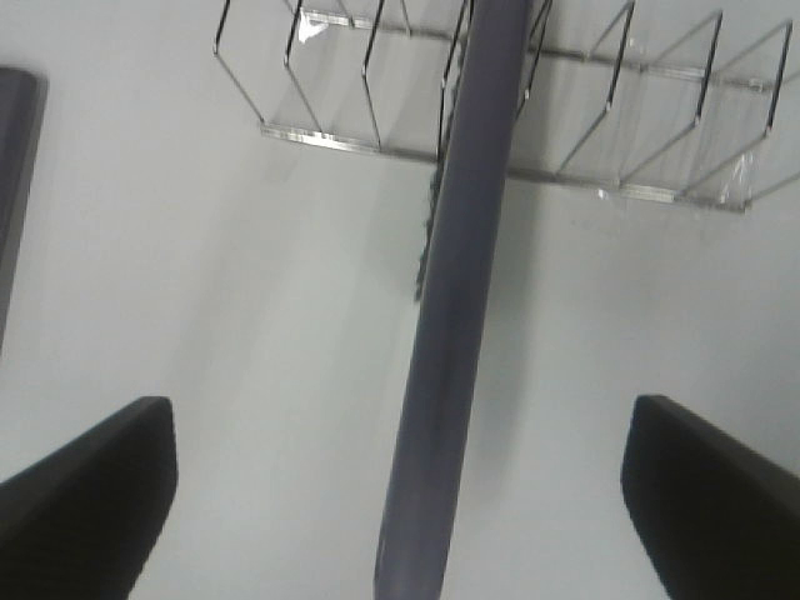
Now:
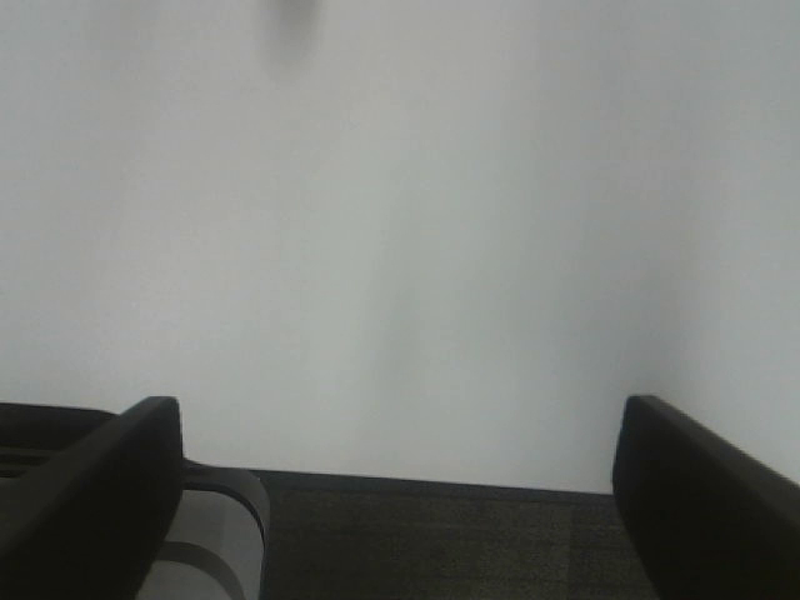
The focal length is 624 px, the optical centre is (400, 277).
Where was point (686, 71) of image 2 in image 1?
out of view
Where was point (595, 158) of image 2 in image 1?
out of view
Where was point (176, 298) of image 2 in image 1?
out of view
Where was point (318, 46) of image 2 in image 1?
[507, 501]
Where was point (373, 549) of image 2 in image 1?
out of view
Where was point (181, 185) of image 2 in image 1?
out of view
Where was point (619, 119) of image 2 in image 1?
out of view
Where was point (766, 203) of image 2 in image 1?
out of view
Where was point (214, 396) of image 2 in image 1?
out of view
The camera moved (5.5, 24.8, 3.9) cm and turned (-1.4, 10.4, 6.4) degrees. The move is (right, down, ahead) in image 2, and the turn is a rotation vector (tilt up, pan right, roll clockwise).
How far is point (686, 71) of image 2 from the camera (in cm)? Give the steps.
In image 1: out of view, so can't triangulate
Estimated depth ≈ 37.2 cm
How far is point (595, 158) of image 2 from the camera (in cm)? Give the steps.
In image 1: out of view, so can't triangulate
Estimated depth ≈ 36.3 cm
